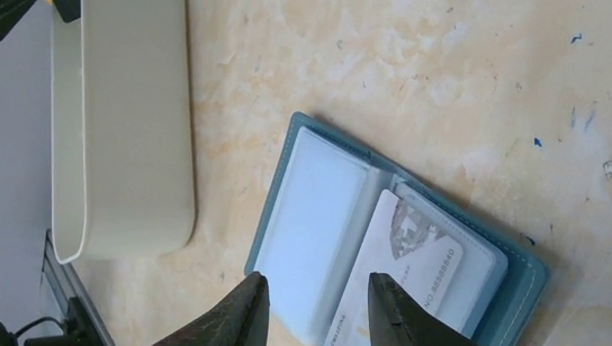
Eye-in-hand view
Given 680 millimetres, is the point at (x=91, y=5) nearer the camera than that? Reply YES or NO.
Answer: YES
Estimate depth: the point at (x=325, y=9). No need to be exact.
Answer: 268 millimetres
What's the camera's distance to the point at (x=2, y=226)? No need to be exact.
Answer: 760 millimetres
Let me check the distance from the point at (x=91, y=5) to the point at (x=215, y=14). No need to be exact.
Answer: 84 millimetres
Tell me the distance between the camera and the point at (x=215, y=14). No need to be exact.
Answer: 373 millimetres
What distance is there between the point at (x=2, y=226) and the point at (x=317, y=101)? No need to be exact.
Answer: 692 millimetres
